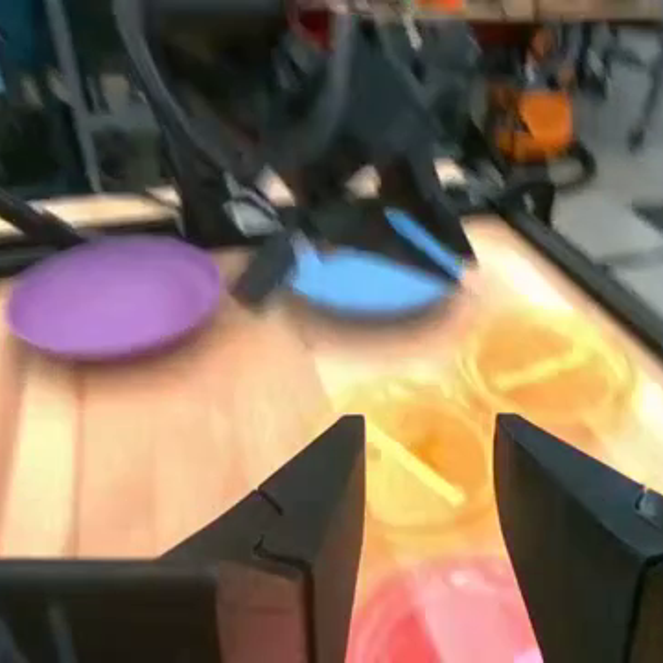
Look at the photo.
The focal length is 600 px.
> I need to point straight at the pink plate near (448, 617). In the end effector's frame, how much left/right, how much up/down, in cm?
The in-plane displacement from the gripper axis to the pink plate near (448, 617) amounts to 3 centimetres right and 20 centimetres down.
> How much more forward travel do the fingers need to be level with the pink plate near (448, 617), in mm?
150 millimetres or so.
